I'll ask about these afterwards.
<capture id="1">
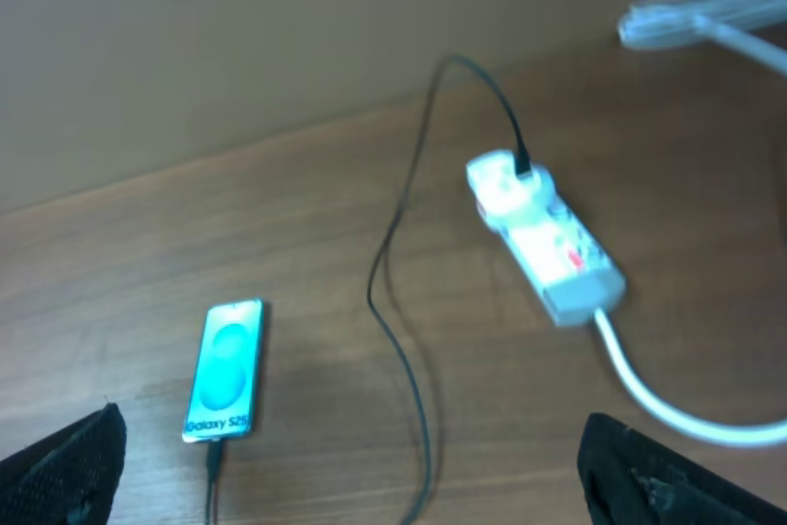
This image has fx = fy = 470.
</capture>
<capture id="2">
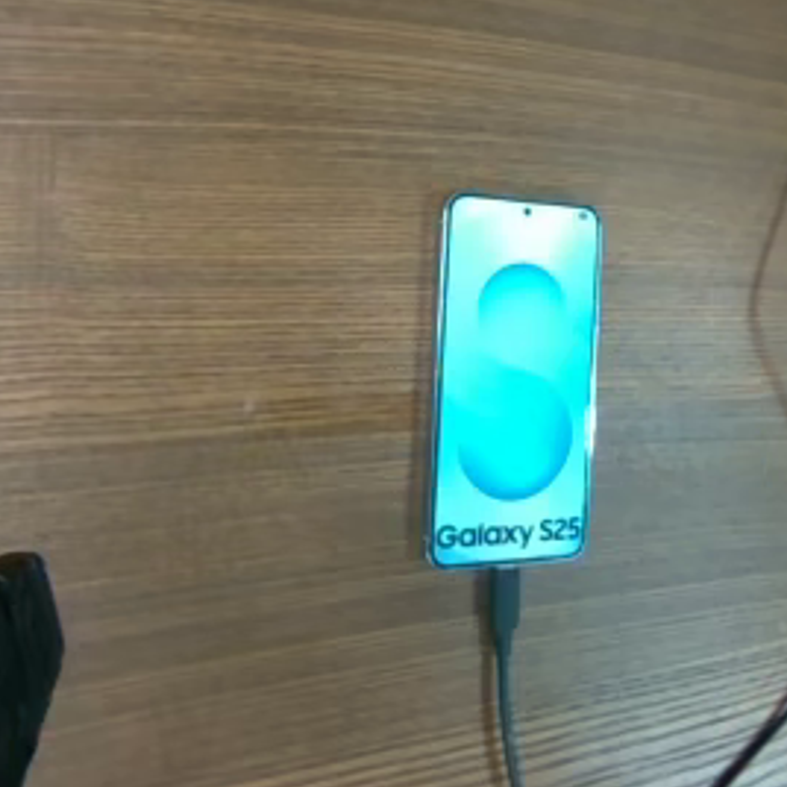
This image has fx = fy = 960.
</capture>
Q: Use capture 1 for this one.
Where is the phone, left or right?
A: left
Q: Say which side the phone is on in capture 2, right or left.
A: right
